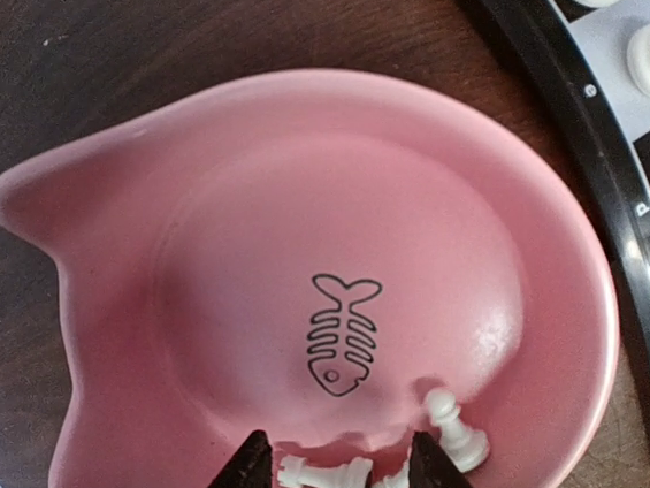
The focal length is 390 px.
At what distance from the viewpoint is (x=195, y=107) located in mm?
61

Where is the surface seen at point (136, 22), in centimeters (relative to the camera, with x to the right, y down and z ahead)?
(-6.1, -7.1, 10.0)

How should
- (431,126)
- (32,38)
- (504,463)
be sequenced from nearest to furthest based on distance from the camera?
(431,126) < (504,463) < (32,38)

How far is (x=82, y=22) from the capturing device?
10.3 cm

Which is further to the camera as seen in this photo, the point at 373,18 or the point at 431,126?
the point at 373,18

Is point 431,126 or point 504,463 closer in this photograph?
point 431,126

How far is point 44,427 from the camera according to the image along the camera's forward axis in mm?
156

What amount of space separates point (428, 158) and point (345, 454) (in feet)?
0.293

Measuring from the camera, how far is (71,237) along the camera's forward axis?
6.9 cm

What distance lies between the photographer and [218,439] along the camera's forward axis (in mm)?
112

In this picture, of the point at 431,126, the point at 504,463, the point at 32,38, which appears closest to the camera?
the point at 431,126

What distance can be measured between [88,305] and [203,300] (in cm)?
3.3

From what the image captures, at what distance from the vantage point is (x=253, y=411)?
112 millimetres

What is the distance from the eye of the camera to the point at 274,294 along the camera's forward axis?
101mm

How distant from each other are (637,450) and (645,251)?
0.314ft

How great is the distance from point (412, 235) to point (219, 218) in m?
0.049

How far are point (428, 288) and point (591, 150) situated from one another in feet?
0.173

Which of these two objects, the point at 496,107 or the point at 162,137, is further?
the point at 496,107

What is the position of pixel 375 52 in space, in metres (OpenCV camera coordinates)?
(0.013, -0.050, 0.092)

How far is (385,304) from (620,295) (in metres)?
0.068

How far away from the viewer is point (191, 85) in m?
0.102

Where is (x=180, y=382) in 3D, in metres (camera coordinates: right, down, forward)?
(-0.046, 0.044, 0.111)

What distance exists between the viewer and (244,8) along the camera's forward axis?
0.095 meters
